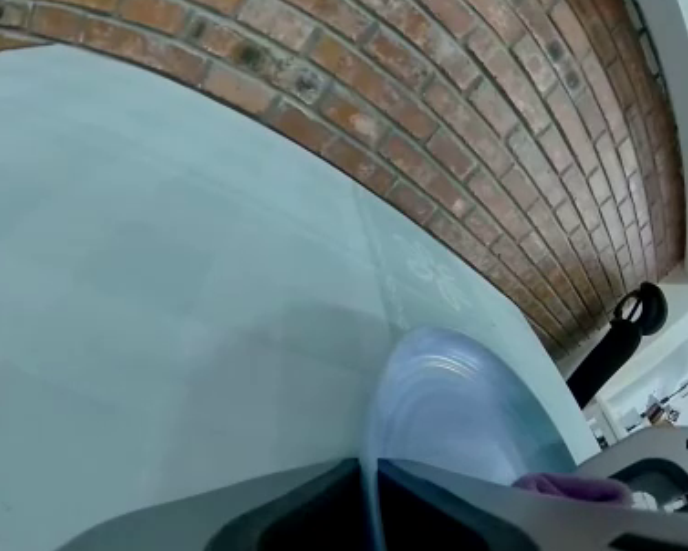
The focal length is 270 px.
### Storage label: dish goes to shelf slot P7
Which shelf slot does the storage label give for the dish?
The label says the dish goes to shelf slot P7.

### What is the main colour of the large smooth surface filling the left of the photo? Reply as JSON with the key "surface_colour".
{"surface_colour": "pale blue-green"}

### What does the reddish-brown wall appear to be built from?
It appears to be built from bricks joined with mortar.

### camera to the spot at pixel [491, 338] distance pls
364 millimeters.

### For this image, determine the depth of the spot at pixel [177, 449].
78 millimeters.

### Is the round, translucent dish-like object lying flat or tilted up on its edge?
Tilted up on its edge

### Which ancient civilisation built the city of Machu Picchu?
The Inca

